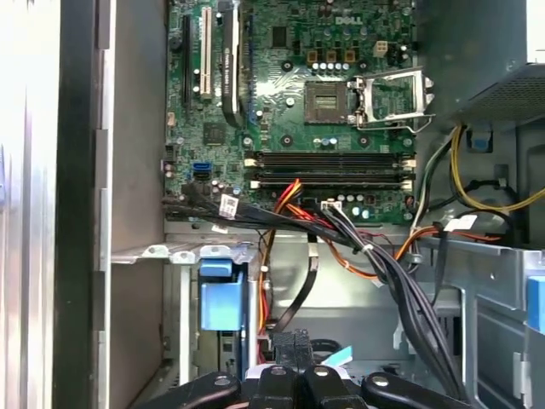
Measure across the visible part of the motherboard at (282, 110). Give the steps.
Actual size ≈ 23.5 cm
Endpoints: (167, 110), (409, 112)
Size in the image = √((409 − 167)² + (112 − 110)²) = 242 px
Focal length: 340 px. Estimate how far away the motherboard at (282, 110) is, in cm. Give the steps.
Distance from the camera = focal length × actual size / size in the image = 340 × 23.5 / 242 = 33.0 cm
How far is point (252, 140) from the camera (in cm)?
33.2
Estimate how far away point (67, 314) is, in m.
0.173
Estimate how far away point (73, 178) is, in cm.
17.5
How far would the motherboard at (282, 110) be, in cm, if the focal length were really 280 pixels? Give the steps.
Distance from the camera = focal length × actual size / size in the image = 280 × 23.5 / 242 = 27.2 cm
